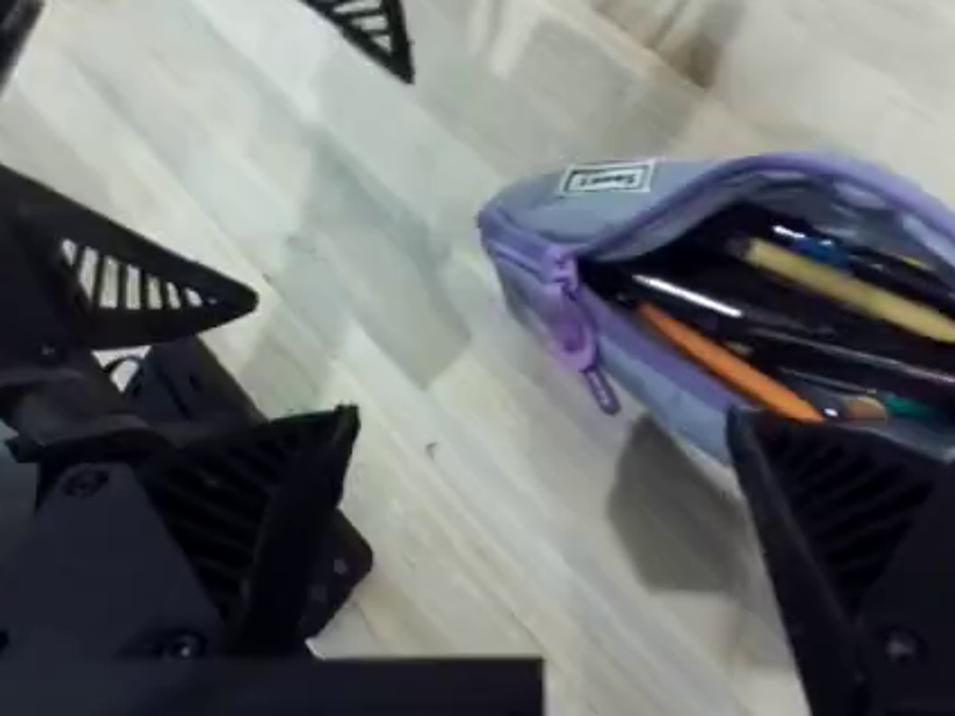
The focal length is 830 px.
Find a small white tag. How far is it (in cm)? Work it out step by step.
Position in the image: (592, 179)
Edge pixels: (560, 181), (650, 175)
Apparent span = √((650 − 560)² + (181 − 175)²) = 90 px
Physical span ≈ 3.8 cm
Distance = focal length × physical span / apparent span = 830 × 3.8 / 90 = 35.0 cm
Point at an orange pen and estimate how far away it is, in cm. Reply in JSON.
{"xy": [737, 373], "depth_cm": 30.5}
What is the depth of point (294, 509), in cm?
15.1
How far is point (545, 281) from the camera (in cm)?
30.0
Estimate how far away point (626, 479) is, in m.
0.385
